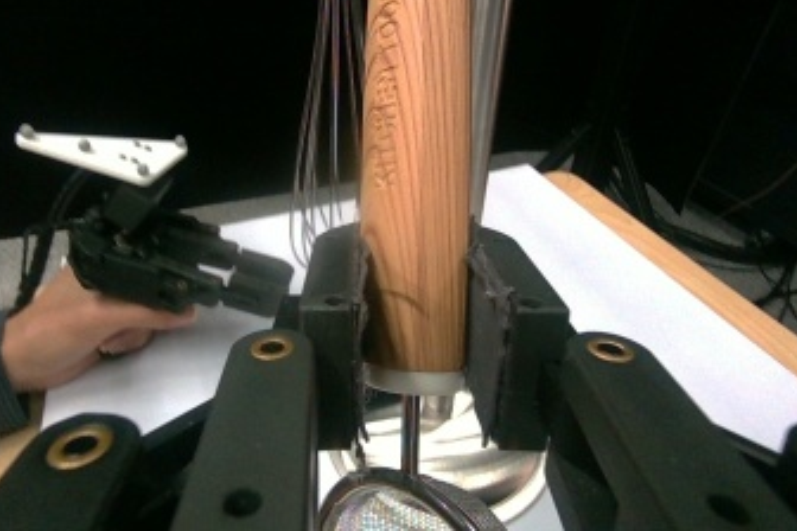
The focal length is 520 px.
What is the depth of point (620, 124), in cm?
138.5
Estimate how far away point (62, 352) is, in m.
0.335
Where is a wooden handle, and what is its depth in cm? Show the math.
Location: (418, 74)
Endpoints: (364, 167), (468, 167)
Size in the image = 468 - 364 = 104 px
True size ≈ 2.0 cm
Depth = focal length · true size / size in the image = 520 · 2.0 / 104 = 10.0 cm
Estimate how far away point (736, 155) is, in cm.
135.9
